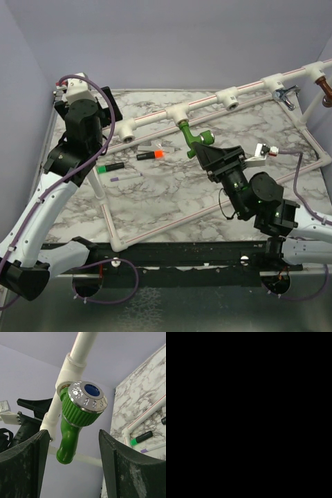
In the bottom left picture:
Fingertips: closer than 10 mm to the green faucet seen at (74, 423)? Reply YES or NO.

NO

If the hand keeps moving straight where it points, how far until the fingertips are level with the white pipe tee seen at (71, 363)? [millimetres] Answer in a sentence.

The along-axis distance from the fingertips to the white pipe tee seen at (71, 363) works out to 101 mm.

